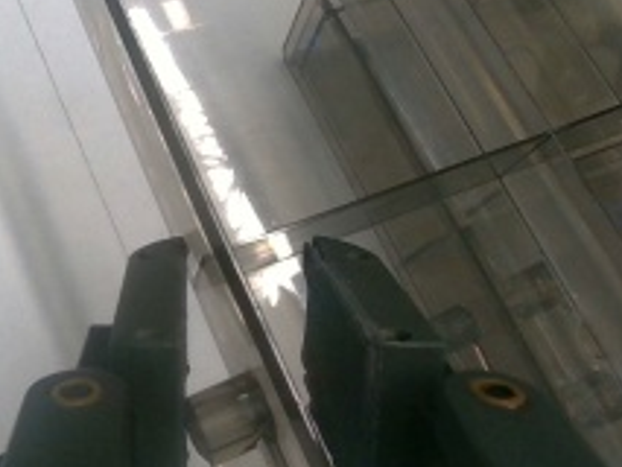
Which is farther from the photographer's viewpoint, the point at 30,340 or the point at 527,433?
the point at 30,340

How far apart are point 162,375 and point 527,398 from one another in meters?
0.040

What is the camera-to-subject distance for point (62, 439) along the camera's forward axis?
58 millimetres

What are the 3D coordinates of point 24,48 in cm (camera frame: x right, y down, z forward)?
(-9.2, -6.0, 19.3)

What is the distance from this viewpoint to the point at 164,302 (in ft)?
0.269

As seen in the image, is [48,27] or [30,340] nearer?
[30,340]

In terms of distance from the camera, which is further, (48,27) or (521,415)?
(48,27)

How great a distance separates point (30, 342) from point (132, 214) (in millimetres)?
48

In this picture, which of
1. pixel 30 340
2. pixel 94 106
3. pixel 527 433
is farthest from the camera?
pixel 94 106

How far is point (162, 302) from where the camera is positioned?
82 millimetres

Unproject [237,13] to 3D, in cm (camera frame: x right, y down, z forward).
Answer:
(-2.6, -7.5, 21.8)

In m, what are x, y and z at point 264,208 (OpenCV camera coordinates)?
(-0.015, -0.007, 0.194)

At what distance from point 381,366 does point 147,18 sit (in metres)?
0.170

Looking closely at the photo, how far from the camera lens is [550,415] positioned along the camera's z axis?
70mm

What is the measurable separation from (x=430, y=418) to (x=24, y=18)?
0.185 metres

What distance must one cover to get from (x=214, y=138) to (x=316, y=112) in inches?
1.35

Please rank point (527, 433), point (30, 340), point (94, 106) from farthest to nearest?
1. point (94, 106)
2. point (30, 340)
3. point (527, 433)

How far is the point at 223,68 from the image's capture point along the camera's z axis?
0.688 feet

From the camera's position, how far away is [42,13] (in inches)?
7.85

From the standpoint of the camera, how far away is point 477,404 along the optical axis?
0.071 meters

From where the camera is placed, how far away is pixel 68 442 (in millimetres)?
58

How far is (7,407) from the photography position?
154mm

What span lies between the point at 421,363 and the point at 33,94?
0.161 metres
